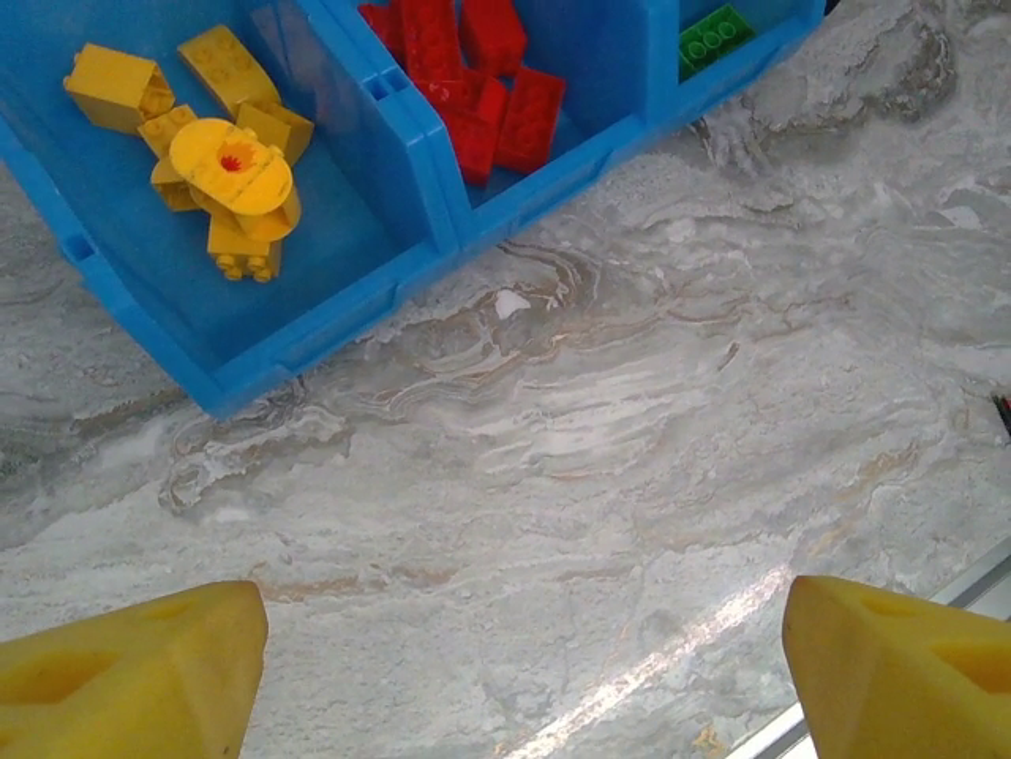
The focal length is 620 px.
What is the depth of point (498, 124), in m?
0.393
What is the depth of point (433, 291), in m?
0.383
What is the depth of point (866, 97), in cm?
48.1
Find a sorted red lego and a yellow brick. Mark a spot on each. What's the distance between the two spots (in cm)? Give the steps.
Sorted red lego: pixel (525, 141), depth ≈ 39.5 cm
Yellow brick: pixel (120, 90), depth ≈ 34.2 cm
Difference across the image ≈ 22.7 cm
Depth difference = 39.5 − 34.2 = 5.3 cm
Straight-line distance = √(difference across the image² + depth difference²) = √(22.7² + 5.3²) = 23.3 cm
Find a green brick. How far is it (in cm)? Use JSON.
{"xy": [721, 32], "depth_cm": 44.1}
